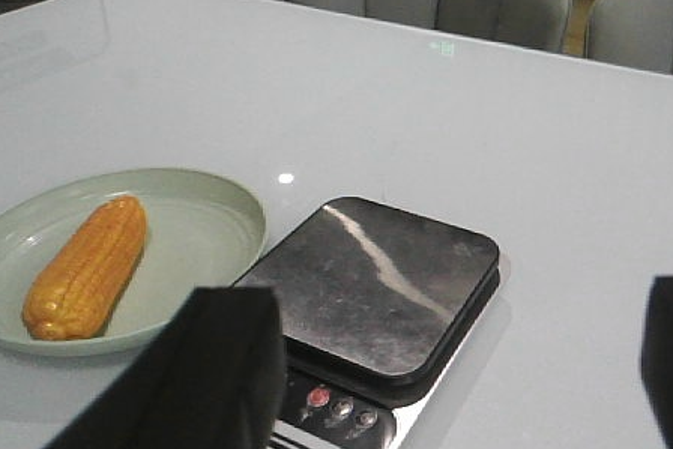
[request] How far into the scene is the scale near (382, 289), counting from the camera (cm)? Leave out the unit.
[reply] 44.9
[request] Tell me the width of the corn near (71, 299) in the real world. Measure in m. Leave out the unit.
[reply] 0.043
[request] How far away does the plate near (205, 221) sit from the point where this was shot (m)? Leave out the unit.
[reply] 0.562
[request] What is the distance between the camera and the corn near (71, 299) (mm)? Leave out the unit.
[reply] 429
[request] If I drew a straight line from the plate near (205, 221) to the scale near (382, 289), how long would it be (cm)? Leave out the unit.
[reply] 18.5
